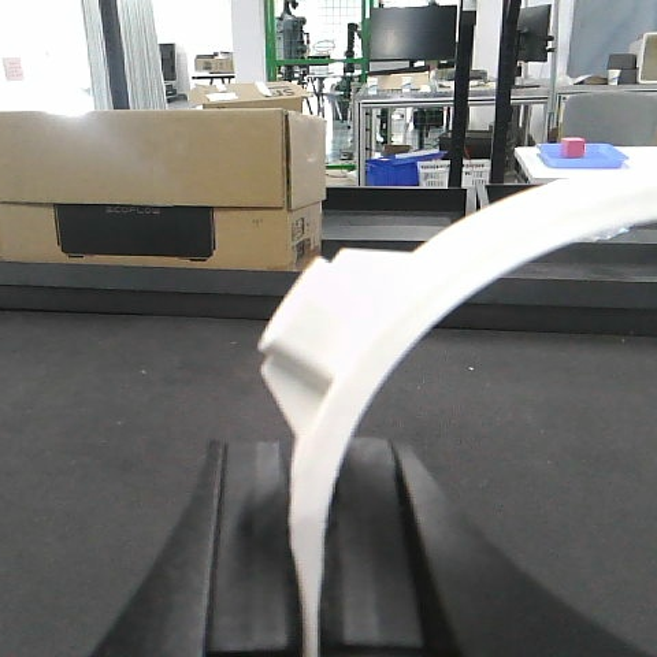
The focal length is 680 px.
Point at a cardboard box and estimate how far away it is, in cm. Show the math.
Location: (186, 188)
Endpoints: (150, 111), (150, 264)
Apparent size = 264 - 111 = 153 px
Real size ~ 21.5 cm
Depth = focal length * real size / apparent size = 680 * 21.5 / 153 = 95.6 cm
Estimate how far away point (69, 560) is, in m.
0.546
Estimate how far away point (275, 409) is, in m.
0.742
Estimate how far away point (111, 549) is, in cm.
55.6
